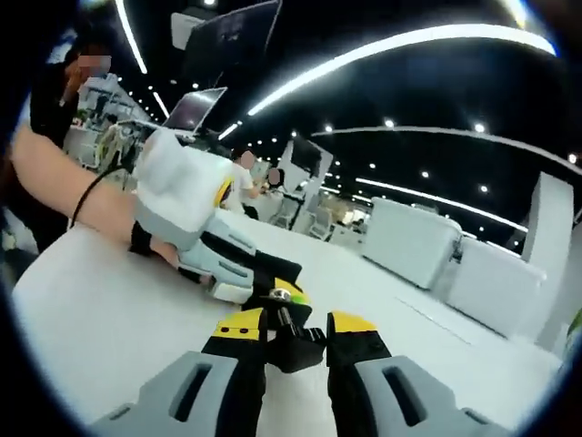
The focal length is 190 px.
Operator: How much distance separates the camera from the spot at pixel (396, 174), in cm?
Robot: 448.7 cm.
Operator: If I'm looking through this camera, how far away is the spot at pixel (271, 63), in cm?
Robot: 226.5 cm.
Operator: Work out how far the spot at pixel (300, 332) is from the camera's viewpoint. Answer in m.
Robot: 0.087 m.
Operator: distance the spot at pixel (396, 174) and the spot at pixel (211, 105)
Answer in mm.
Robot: 4916 mm.
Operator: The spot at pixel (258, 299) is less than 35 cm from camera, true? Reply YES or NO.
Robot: YES.
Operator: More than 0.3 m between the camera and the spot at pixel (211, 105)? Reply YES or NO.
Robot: YES.
